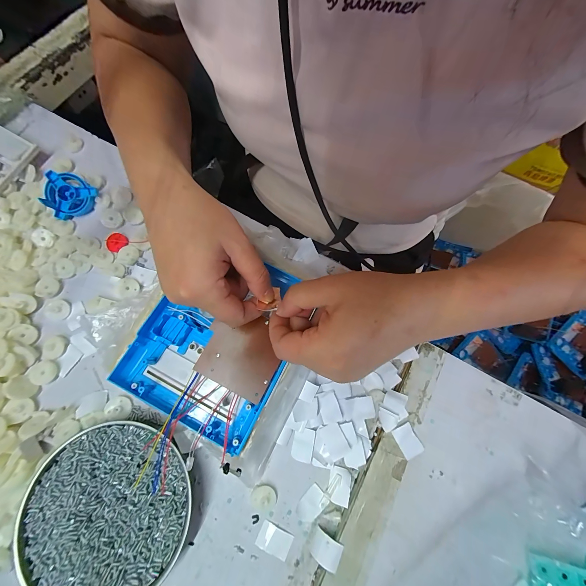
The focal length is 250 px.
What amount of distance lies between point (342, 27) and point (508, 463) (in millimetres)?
377

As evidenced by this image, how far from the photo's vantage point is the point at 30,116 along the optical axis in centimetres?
35.3

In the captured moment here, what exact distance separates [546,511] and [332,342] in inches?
10.42

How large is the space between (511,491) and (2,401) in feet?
1.591

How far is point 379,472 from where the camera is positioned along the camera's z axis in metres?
0.236

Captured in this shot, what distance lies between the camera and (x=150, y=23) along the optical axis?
0.222m

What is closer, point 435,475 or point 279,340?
point 279,340

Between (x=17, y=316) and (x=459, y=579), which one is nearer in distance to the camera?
(x=459, y=579)

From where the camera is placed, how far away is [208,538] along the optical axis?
0.745 feet

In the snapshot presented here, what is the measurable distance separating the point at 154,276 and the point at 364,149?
25.5 centimetres

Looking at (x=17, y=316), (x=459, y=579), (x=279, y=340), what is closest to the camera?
(x=279, y=340)

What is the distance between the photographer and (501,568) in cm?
22.1

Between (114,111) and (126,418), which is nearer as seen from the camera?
(114,111)

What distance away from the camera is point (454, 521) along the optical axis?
230mm

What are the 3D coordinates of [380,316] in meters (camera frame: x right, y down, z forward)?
(0.057, 0.015, 0.165)

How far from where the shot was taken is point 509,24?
0.119 metres

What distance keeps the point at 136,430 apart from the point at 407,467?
0.835ft

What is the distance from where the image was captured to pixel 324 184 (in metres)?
0.236

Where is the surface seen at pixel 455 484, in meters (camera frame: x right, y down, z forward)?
(0.152, 0.179, 0.237)

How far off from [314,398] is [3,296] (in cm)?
34.6

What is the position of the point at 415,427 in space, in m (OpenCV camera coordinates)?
(0.120, 0.132, 0.248)

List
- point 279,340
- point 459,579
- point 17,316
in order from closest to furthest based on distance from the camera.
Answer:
1. point 279,340
2. point 459,579
3. point 17,316

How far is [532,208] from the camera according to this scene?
65.9 cm
